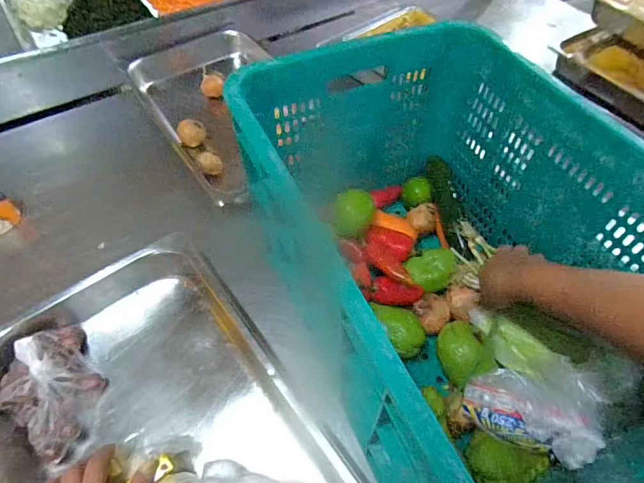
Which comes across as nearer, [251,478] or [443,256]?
[251,478]

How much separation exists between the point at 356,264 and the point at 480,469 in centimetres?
28.4

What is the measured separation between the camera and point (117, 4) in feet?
3.399

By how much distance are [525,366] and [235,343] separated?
1.263 ft

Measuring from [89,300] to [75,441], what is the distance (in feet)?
0.614

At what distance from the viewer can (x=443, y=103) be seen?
56.2 centimetres

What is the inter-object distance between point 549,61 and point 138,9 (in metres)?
1.036

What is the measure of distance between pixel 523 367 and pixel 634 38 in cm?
77.5

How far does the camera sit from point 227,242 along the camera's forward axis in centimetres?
65.7

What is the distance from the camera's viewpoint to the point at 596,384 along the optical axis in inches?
15.05

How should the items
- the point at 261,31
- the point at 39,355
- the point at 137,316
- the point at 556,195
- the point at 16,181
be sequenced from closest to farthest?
the point at 556,195
the point at 39,355
the point at 137,316
the point at 16,181
the point at 261,31

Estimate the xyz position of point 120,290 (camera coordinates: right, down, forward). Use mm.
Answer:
(-301, 73, 611)

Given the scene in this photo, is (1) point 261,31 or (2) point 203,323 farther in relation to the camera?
(1) point 261,31

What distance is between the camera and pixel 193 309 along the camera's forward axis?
0.609 m

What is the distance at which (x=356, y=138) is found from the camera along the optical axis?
581 millimetres

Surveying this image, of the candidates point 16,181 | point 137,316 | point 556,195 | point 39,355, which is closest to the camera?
point 556,195

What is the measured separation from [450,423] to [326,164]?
386 mm

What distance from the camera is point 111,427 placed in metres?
0.533

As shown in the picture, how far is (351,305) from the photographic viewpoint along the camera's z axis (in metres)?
0.552

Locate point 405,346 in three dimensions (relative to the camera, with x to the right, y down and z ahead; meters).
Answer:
(0.108, 0.133, 0.496)

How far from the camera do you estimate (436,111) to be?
1.887 feet

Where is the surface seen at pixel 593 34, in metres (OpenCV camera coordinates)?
(0.611, -0.466, 0.849)

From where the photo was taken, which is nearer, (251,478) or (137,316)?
(251,478)
